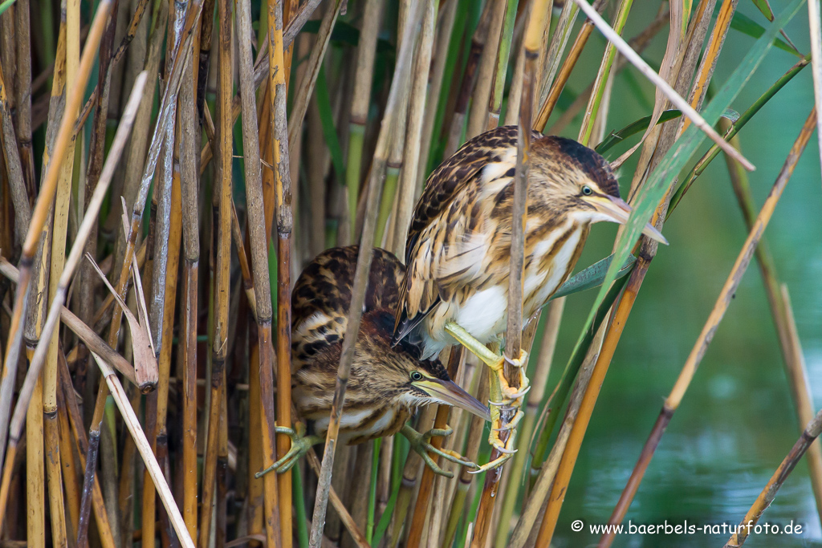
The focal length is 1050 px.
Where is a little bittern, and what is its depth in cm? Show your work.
Position in the image: (482, 246)
Edge pixels: (433, 355), (560, 138)
Size in the image = √((560 − 433)² + (355 − 138)²) = 251 px
Real size ≈ 18.1 cm
Depth = focal length × real size / size in the image = 1050 × 18.1 / 251 = 75.7 cm
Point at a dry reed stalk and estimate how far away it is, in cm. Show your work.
Position in the image: (364, 261)
Edge pixels: (310, 545), (421, 2)
Size in the image = √((421 − 310)² + (545 − 2)²) = 554 px
Real size ≈ 33.4 cm
Depth = focal length × real size / size in the image = 1050 × 33.4 / 554 = 63.3 cm
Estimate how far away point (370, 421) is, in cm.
94.0
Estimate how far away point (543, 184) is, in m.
0.735
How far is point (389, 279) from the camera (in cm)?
99.8
